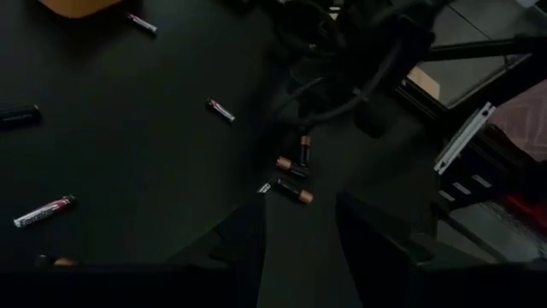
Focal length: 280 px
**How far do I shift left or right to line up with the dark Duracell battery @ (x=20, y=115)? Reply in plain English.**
10.3 inches left or so.

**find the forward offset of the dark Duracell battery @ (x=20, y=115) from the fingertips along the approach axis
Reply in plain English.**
It's 6.6 inches.

